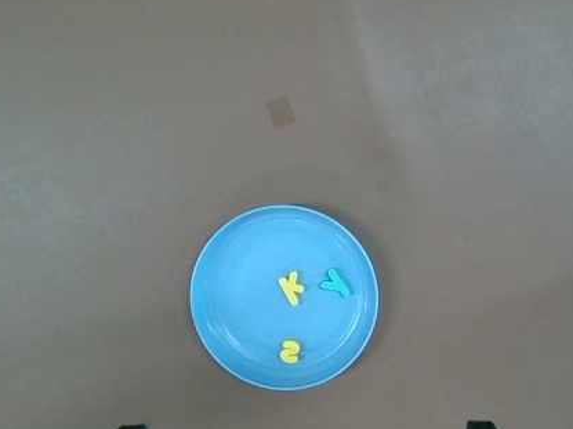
Please give distance of the blue plate near <286, 295> from pixel <276, 86>. I need it in m.
0.223 meters

Estimate the true distance between pixel <240, 53> and pixel <384, 142>. I need it in m.
0.177 meters

For this image, is the blue plate near <286, 295> less than 1 meter away from the camera? Yes or no?
yes

Depth reading at pixel <388, 159>? I need it in m.
0.561 meters

